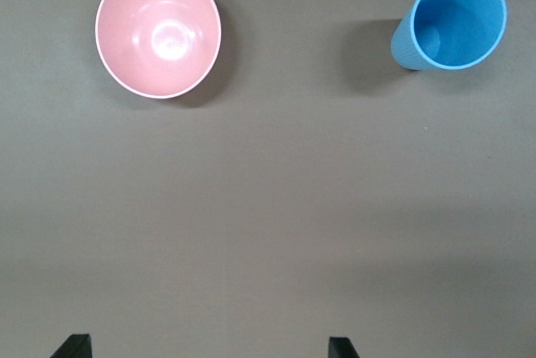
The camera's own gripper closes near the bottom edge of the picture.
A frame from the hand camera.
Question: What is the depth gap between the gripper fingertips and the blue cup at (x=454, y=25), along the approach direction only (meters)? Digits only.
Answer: 0.281

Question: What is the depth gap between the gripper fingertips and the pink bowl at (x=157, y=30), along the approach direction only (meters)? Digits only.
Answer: 0.327

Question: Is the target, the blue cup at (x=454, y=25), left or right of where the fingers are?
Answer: right

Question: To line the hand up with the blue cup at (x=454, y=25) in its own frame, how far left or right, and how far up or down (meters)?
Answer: 0.238 right; 0.211 up

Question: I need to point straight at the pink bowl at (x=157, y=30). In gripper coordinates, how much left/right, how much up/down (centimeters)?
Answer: 8.1 left; 21.7 up

